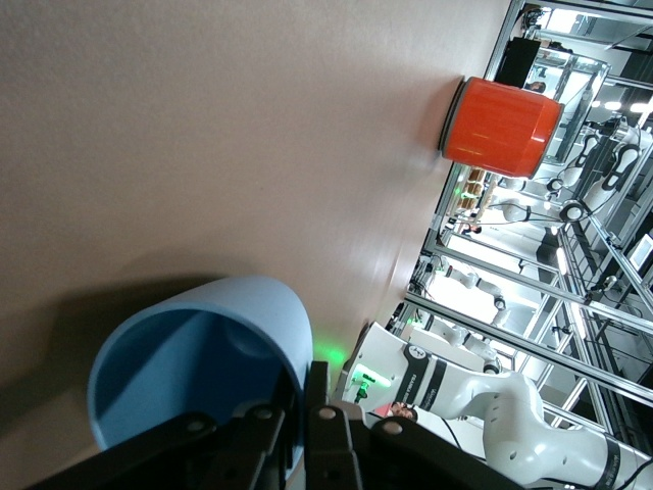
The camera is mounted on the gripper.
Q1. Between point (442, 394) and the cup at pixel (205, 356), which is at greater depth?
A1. Point (442, 394)

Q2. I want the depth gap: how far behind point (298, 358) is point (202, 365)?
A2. Around 66 millimetres

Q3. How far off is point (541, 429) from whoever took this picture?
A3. Around 708 millimetres

